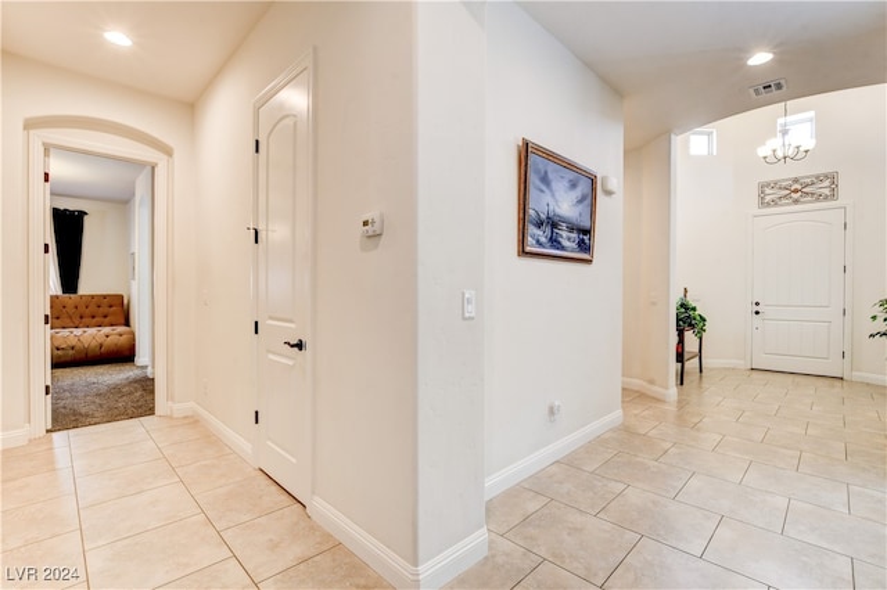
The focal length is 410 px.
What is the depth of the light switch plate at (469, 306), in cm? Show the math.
Endpoints: (469, 290), (469, 319)
Physical size ≈ 12.8 cm
Apparent size = 319 − 290 = 29 px
Depth = focal length × physical size / apparent size = 410 × 12.8 / 29 = 181.0 cm
